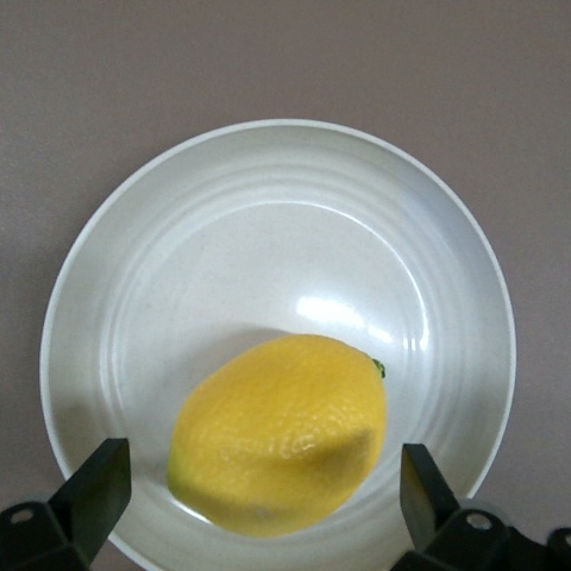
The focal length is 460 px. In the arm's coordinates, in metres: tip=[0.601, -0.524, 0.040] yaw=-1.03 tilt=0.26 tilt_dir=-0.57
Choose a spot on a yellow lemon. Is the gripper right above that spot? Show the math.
Yellow lemon: pixel (280, 434)
Going straight down, the gripper lands at: (266, 464)
Error right in the picture ≈ 0.002 m
Error up in the picture ≈ 0.016 m
Picture right, in the arm's axes = (cos(yaw), sin(yaw)) = (cos(-1.03), sin(-1.03)) = (0.515, -0.857)
Picture up, in the arm's axes = (-sin(yaw), cos(yaw)) = (0.857, 0.515)
Move = error right * picture right + error up * picture up = 0.002 * (0.515, -0.857) + 0.016 * (0.857, 0.515) = (0.015, 0.007) m
Target = tip + move = (0.601, -0.524) + (0.015, 0.007) = (0.616, -0.517) m
Distance to move = sqrt(0.015^2 + 0.007^2) = 0.017 m
Lined up (within 0.02 m)? 0.017 < 0.02, so yes
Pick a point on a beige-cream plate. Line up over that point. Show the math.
Beige-cream plate: pixel (268, 214)
Going straight down, the gripper lands at: (266, 464)
Error right in the picture ≈ 0.009 m
Error up in the picture ≈ 0.097 m
Picture right, in the arm's axes = (cos(yaw), sin(yaw)) = (cos(-1.03), sin(-1.03)) = (0.515, -0.857)
Picture up, in the arm's axes = (-sin(yaw), cos(yaw)) = (0.857, 0.515)
Move = error right * picture right + error up * picture up = 0.009 * (0.515, -0.857) + 0.097 * (0.857, 0.515) = (0.088, 0.042) m
Target = tip + move = (0.601, -0.524) + (0.088, 0.042) = (0.689, -0.482) m
Distance to move = sqrt(0.088^2 + 0.042^2) = 0.098 m
Lined up already (within 0.02 m)? 0.098 >= 0.02, so no
